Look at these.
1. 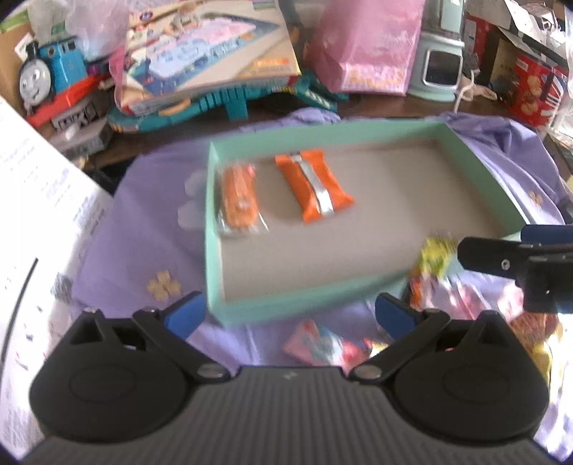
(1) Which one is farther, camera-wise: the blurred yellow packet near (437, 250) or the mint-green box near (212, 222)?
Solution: The mint-green box
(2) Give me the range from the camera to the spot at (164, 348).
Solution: Approximately 67 millimetres
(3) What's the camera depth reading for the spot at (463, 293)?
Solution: Approximately 247 millimetres
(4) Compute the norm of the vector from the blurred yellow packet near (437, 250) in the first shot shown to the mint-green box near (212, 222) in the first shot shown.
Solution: Approximately 219 millimetres
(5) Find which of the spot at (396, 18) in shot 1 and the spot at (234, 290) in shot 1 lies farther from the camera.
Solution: The spot at (396, 18) in shot 1
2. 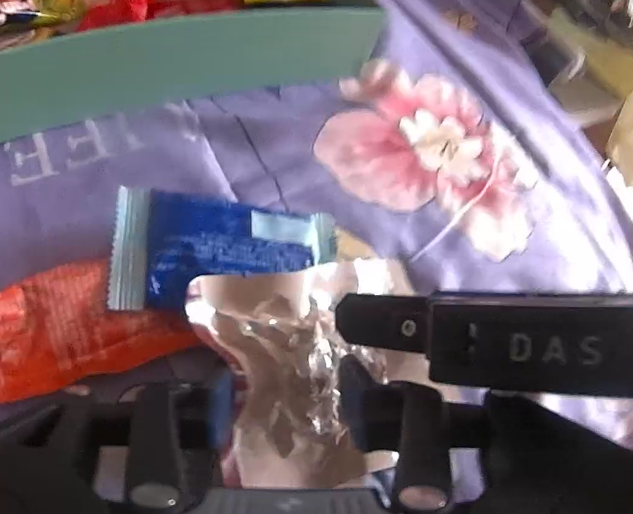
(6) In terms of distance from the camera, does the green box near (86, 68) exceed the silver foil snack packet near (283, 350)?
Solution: Yes
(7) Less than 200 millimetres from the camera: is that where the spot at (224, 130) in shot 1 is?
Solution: No
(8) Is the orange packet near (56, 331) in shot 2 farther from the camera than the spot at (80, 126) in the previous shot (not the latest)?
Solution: No
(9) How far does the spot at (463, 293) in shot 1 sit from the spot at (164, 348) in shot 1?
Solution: Approximately 297 millimetres
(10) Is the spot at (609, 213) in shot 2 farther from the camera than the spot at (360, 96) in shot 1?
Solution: No
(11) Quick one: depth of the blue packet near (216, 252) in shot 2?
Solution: Approximately 177 millimetres
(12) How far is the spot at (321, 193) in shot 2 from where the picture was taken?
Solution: Approximately 237 millimetres
